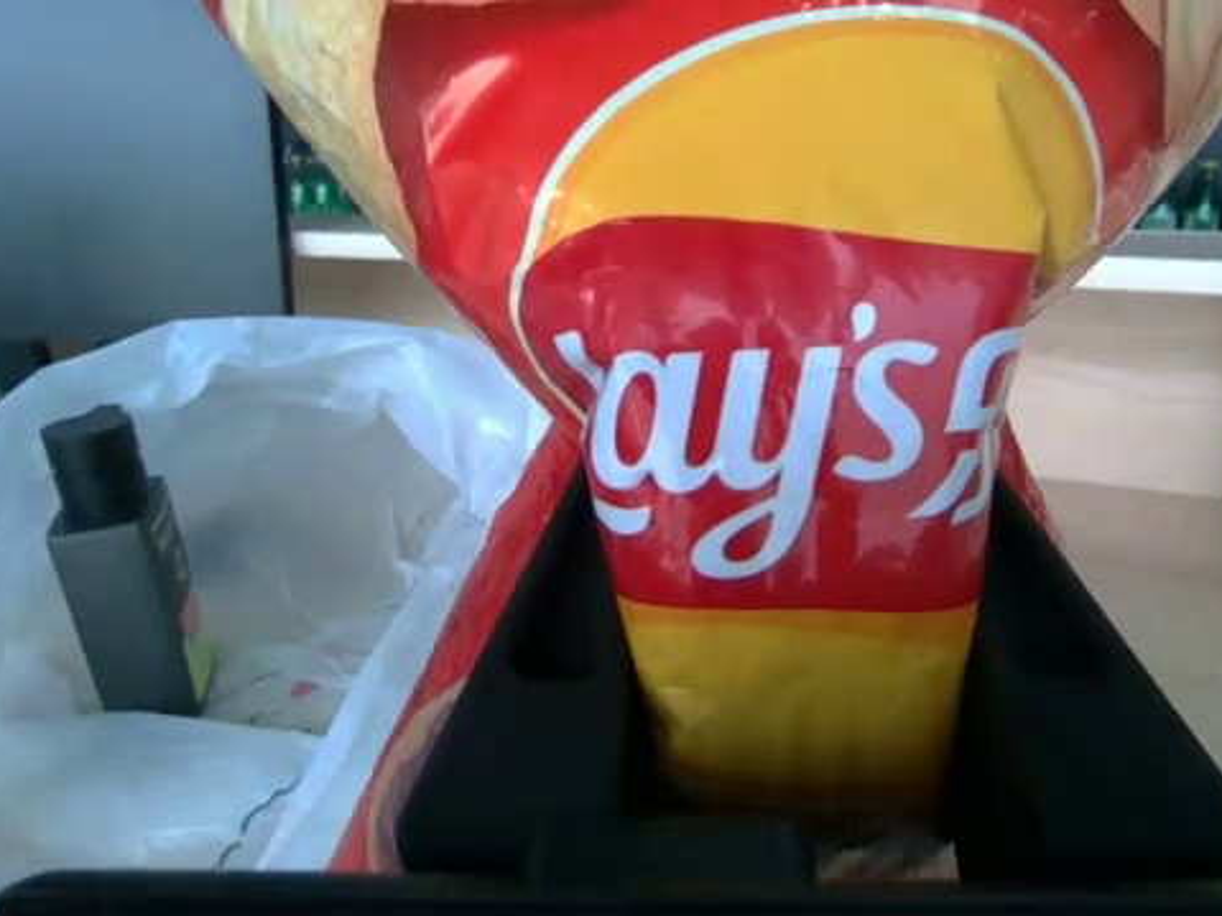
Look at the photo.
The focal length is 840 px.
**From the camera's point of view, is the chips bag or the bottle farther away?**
The bottle

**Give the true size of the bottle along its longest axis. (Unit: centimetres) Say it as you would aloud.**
Fourteen centimetres

